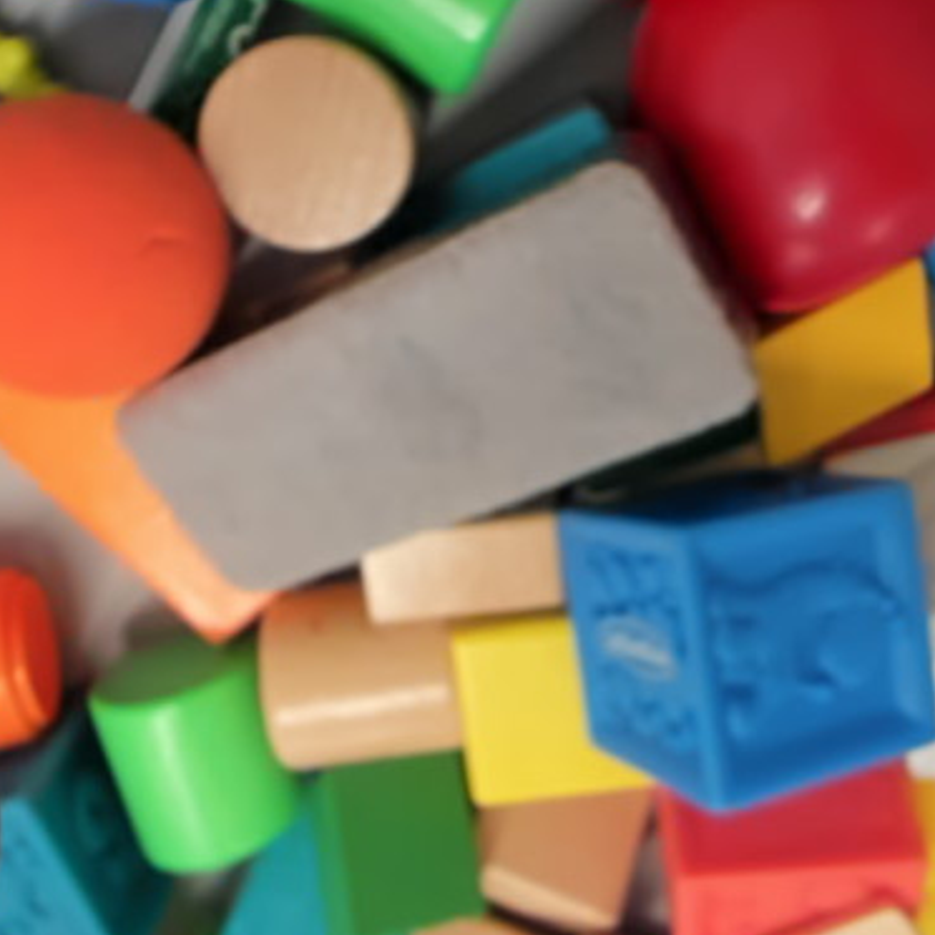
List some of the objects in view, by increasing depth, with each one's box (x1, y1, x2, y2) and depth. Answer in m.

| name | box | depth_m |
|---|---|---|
| gray felt eraser | [121, 161, 757, 586] | 0.230 |
| yellow cube | [754, 261, 935, 465] | 0.278 |
| yellow cube | [452, 613, 648, 807] | 0.293 |
| green cylinder block | [90, 636, 299, 875] | 0.298 |

